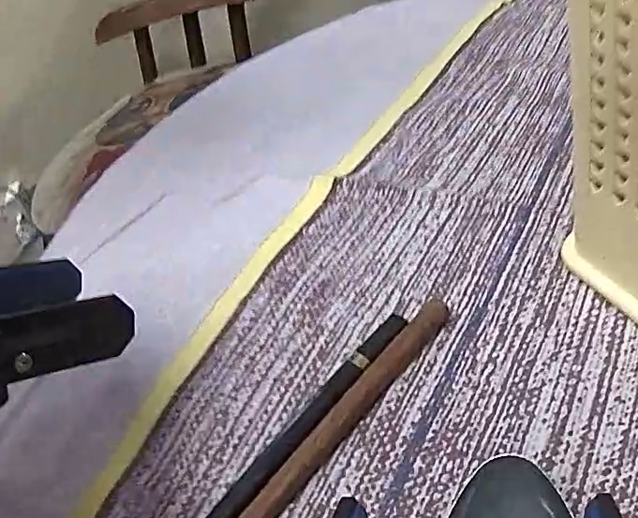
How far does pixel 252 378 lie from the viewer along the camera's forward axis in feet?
0.61

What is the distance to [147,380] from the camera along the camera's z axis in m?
0.20

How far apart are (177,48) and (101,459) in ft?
2.53

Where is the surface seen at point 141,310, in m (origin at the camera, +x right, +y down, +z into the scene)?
(-0.074, 0.018, 0.230)

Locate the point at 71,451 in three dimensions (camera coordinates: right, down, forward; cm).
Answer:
(-9.2, 6.2, 18.4)

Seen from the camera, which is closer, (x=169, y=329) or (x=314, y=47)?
(x=169, y=329)

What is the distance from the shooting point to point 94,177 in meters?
0.60

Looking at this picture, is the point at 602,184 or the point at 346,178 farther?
the point at 346,178

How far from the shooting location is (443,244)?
0.691 feet

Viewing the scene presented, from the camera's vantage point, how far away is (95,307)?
0.16 meters

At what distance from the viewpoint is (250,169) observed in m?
0.29

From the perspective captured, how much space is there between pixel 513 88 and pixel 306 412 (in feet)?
0.73

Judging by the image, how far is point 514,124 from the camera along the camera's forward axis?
26.7cm

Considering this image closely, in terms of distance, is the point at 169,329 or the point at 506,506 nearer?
the point at 506,506

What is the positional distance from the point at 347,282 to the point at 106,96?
2.651 ft

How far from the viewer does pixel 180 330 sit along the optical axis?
214mm

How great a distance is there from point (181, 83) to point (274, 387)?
669 millimetres

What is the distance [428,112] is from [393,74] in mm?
63

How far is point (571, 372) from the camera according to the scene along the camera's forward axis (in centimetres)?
15.4

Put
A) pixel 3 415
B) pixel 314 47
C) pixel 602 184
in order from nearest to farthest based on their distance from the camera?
pixel 602 184 → pixel 3 415 → pixel 314 47

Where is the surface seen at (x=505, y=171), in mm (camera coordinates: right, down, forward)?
(78, -39, 237)

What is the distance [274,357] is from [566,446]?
3.85 inches

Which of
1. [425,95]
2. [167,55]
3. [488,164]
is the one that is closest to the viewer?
[488,164]
